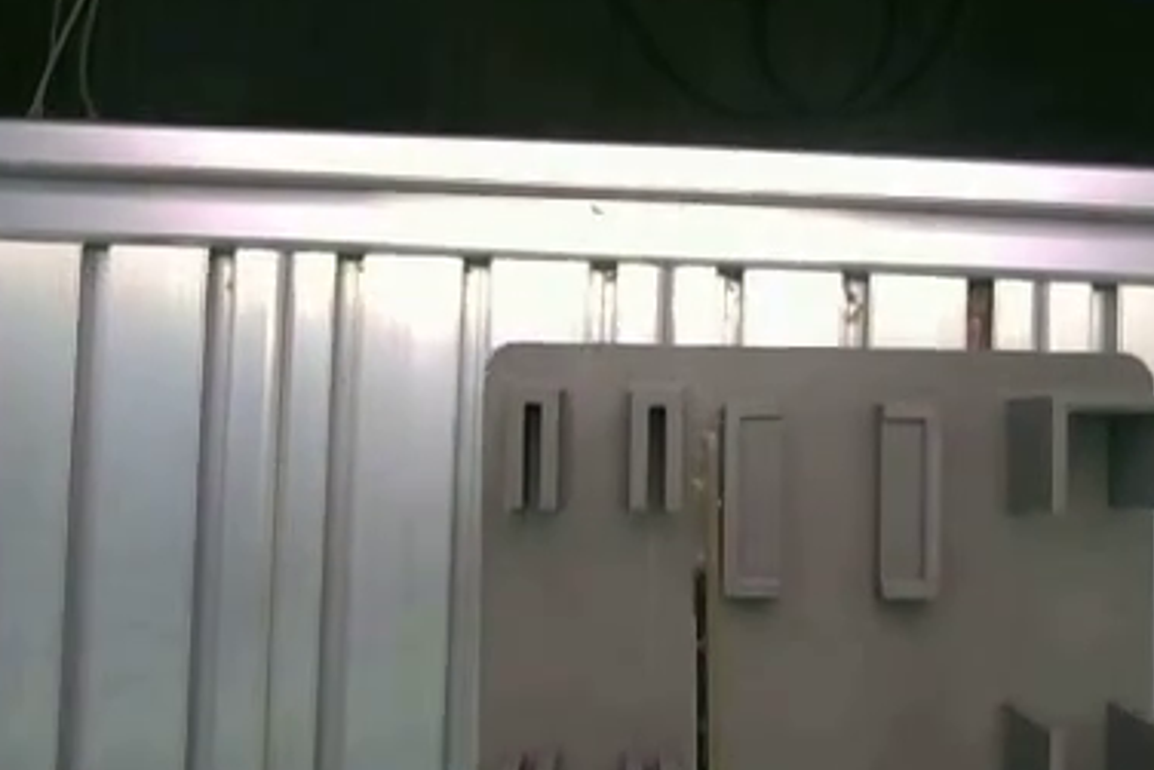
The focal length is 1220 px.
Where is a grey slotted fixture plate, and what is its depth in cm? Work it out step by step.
Position in the image: (931, 618)
Edges: (483, 650), (1152, 656)
Size in the image = √((1152 - 483)² + (656 - 650)²) = 669 px
True size ≈ 20.6 cm
Depth = focal length × true size / size in the image = 1220 × 20.6 / 669 = 37.6 cm
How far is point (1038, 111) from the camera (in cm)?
123.5
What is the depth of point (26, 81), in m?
1.210
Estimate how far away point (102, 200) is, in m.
0.380
